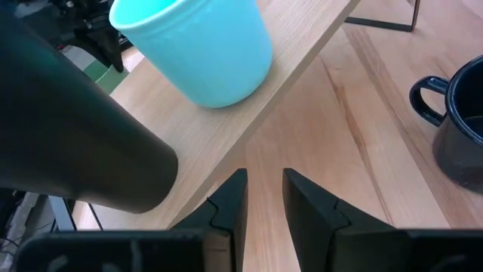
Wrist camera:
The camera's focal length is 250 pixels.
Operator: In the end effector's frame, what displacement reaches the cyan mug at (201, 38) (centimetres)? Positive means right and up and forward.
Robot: (-3.3, +6.1, +4.9)
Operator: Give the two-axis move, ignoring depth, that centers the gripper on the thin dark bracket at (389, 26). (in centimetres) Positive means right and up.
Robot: (+20.1, +8.9)
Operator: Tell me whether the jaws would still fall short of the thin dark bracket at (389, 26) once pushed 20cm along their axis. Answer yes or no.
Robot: Yes
